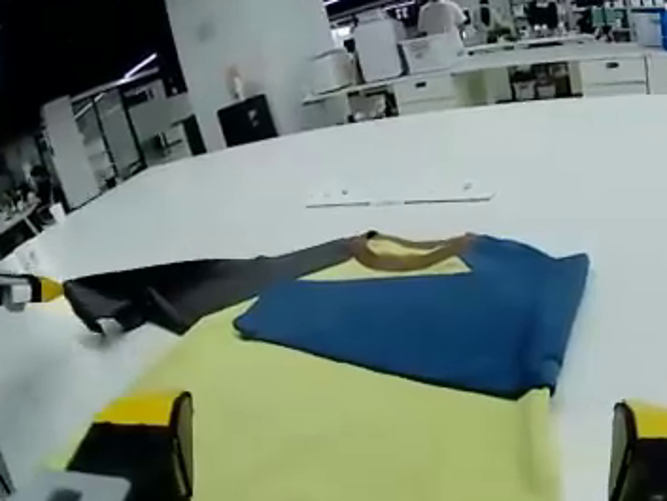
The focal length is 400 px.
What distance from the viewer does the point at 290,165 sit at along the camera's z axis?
0.899 meters

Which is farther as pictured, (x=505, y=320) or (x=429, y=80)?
(x=429, y=80)

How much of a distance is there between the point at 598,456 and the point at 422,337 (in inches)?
6.07

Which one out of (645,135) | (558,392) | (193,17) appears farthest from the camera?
(193,17)

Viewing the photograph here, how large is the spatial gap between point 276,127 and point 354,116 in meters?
0.622

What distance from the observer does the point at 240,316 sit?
1.215 feet

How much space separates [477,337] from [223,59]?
3.339 metres

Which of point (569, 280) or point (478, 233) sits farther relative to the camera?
point (478, 233)

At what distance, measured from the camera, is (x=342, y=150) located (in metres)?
0.878

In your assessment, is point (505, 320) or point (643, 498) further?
point (505, 320)

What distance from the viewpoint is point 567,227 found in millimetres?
353

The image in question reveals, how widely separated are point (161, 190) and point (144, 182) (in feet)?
1.196

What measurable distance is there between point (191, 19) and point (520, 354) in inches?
147.51

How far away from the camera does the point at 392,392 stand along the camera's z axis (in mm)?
245

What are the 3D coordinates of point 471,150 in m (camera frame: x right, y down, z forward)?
(0.233, -0.170, 0.635)

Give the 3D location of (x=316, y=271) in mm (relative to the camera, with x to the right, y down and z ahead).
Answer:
(-18, 23, 432)

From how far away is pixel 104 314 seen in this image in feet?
1.426

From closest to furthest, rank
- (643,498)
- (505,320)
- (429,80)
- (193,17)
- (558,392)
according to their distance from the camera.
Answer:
1. (643,498)
2. (558,392)
3. (505,320)
4. (429,80)
5. (193,17)

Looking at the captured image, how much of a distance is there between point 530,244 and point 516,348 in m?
0.149

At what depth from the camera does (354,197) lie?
0.597 m

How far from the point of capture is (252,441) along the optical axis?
9.66 inches

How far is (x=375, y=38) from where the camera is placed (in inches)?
91.38

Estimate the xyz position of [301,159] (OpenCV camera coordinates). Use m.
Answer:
(-0.077, -0.208, 0.909)
